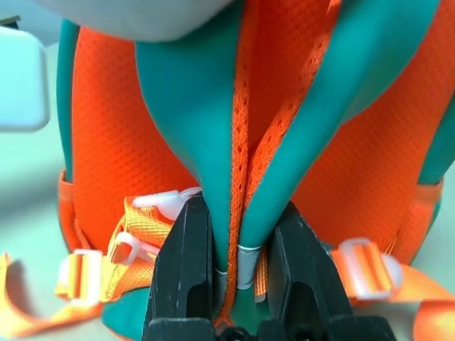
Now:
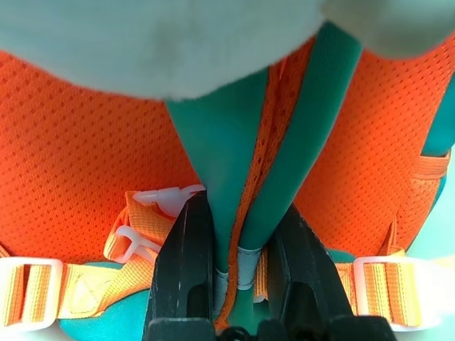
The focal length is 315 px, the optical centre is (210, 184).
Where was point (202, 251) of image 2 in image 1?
on the gripper
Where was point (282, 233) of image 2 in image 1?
on the gripper
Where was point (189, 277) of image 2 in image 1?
on the gripper
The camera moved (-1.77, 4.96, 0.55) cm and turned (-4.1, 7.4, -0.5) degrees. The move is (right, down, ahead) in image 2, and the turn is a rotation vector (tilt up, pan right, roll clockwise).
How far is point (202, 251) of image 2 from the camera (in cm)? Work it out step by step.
Match in image 1: it moves with the camera, so can't triangulate
Estimated depth ≈ 8.4 cm
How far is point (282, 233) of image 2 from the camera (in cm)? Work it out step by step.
Match in image 1: it moves with the camera, so can't triangulate
Estimated depth ≈ 9.1 cm
